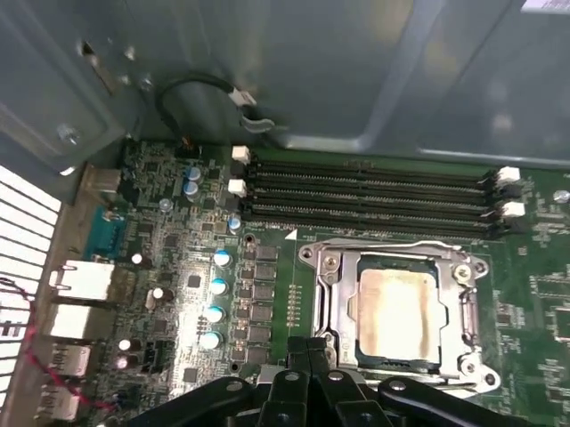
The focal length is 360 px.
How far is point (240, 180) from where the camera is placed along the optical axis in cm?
18.5

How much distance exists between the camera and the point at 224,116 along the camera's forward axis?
7.38 inches

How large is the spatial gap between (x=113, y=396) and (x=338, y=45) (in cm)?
17.7

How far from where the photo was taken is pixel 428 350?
17.0 cm

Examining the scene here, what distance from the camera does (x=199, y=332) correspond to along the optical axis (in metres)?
0.179

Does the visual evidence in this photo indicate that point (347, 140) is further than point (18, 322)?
Yes

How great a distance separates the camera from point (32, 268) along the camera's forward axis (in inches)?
5.76

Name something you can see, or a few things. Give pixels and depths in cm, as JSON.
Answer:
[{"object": "chip", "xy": [400, 310], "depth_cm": 17.6}, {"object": "cover", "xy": [468, 307], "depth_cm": 17.8}, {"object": "socket", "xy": [342, 307], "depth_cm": 17.8}, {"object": "green board", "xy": [178, 267], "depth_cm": 19.0}]

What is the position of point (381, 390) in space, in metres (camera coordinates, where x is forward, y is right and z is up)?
(0.106, 0.030, -0.052)

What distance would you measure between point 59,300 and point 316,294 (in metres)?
0.120

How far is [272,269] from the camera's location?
0.603ft

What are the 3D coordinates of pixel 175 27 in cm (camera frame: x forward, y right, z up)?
(13.7, -4.2, 7.4)

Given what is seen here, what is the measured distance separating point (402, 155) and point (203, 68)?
0.402 feet

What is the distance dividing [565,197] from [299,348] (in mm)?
180

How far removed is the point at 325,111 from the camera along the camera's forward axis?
183 millimetres

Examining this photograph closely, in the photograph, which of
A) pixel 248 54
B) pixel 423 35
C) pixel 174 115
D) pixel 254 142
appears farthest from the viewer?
pixel 254 142

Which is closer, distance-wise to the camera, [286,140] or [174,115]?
[174,115]

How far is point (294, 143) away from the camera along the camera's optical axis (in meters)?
0.212
